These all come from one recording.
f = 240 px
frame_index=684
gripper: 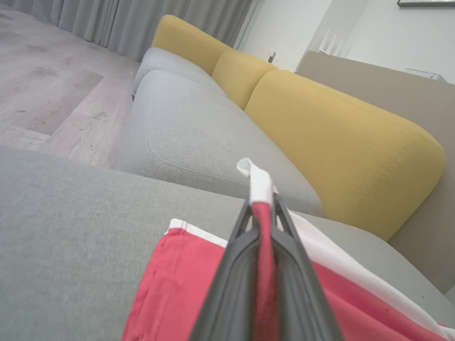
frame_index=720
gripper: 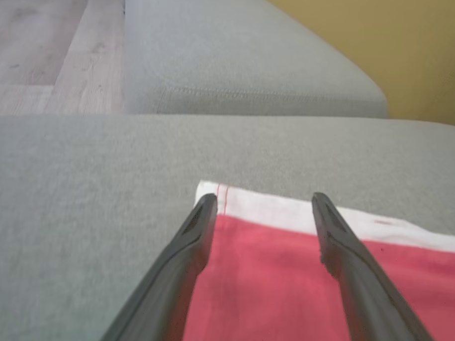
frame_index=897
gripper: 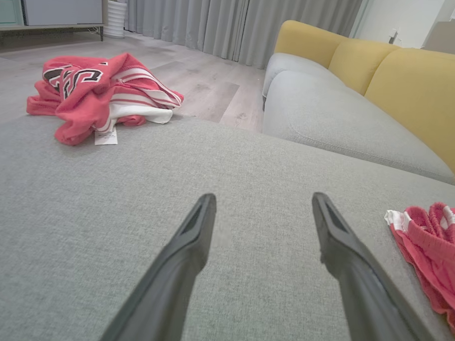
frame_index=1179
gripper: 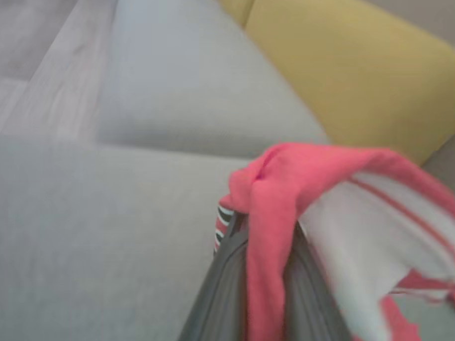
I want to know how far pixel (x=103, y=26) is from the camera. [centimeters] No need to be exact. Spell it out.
one hundred fifty-four centimetres
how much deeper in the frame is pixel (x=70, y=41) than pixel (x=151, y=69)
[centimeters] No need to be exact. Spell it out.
seventy-one centimetres
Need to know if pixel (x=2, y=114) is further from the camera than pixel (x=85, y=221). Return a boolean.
true
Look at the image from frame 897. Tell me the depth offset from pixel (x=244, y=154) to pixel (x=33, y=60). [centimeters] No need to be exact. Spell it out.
one hundred forty centimetres
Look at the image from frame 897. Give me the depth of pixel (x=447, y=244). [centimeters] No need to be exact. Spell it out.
eighteen centimetres
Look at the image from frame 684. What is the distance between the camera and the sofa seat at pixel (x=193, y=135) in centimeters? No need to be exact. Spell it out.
sixty-five centimetres
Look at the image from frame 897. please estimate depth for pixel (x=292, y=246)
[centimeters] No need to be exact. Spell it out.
twenty-two centimetres
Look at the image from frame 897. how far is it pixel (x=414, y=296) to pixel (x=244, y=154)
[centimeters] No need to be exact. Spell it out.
twenty-six centimetres
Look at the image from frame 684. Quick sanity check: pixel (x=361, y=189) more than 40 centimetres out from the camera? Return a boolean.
true
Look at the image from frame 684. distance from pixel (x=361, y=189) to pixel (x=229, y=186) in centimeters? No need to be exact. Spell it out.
forty-three centimetres
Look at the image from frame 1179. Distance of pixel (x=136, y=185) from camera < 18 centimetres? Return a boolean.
false
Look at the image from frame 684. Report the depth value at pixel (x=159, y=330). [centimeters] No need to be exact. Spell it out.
seventeen centimetres
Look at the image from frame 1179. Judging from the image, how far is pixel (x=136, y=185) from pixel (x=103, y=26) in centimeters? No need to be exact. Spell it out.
one hundred sixty-four centimetres
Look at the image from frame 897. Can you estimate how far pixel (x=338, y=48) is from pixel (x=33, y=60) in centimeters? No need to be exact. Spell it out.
two hundred fifty-eight centimetres
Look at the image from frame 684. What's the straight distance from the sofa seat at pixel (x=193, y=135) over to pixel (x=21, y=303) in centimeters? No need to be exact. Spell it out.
fifty-two centimetres
